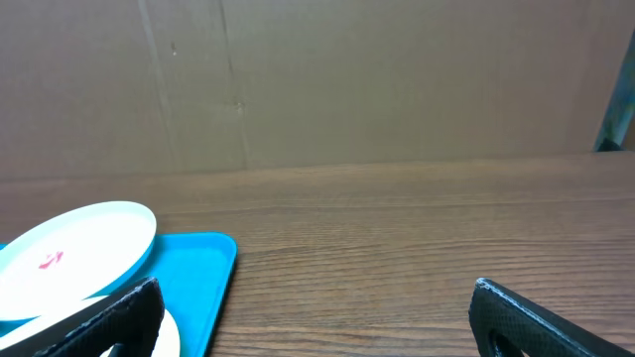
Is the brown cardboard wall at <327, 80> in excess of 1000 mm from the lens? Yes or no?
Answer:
no
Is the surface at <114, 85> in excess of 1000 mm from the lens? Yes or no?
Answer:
no
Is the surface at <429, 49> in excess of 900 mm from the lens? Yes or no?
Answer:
no
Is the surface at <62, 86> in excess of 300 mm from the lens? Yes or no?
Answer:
yes
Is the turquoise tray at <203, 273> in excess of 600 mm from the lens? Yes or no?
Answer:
no
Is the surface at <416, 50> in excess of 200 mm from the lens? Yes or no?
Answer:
yes
